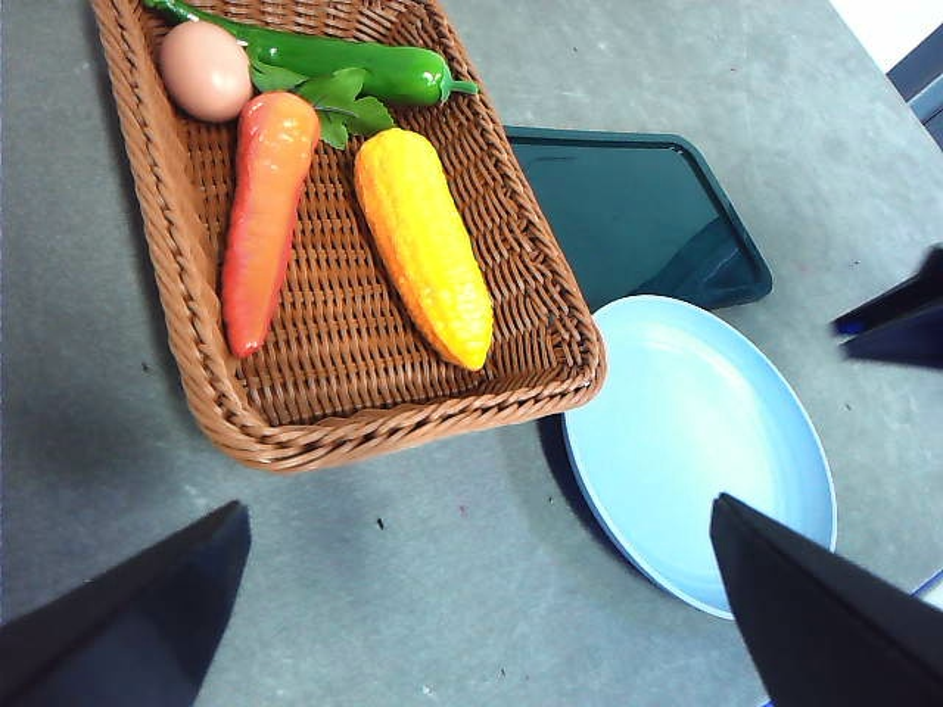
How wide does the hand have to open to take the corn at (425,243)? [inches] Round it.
2 inches.
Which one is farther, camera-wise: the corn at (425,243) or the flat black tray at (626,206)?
The flat black tray.
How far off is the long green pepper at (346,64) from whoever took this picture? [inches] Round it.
15 inches.
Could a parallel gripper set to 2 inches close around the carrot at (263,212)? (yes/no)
Yes.
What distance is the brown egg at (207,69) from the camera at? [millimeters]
327 millimeters.
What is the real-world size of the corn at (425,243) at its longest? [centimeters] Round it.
13 centimeters.
